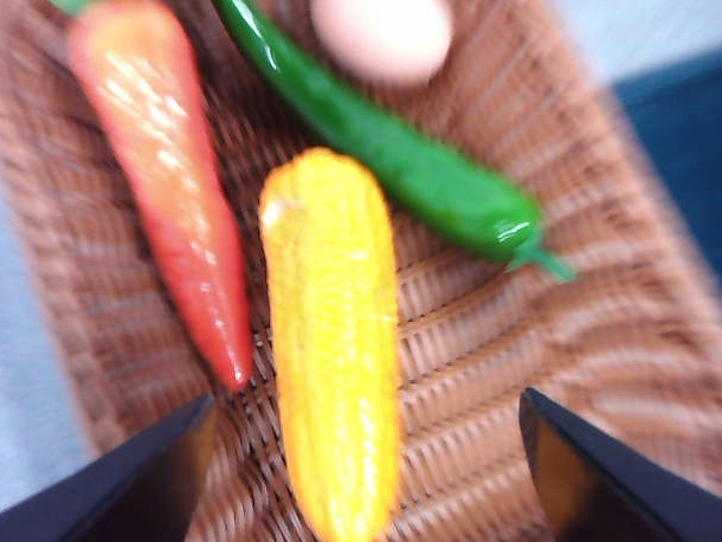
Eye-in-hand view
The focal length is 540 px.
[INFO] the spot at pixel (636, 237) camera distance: 7.1 inches.
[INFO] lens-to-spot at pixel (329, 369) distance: 6.7 inches.
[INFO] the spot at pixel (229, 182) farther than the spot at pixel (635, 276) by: 1.9 inches.
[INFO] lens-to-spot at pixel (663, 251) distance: 6.8 inches.
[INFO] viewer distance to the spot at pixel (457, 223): 8.0 inches.
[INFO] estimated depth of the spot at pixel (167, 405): 7.2 inches.
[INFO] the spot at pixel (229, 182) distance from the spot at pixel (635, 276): 6.4 inches.
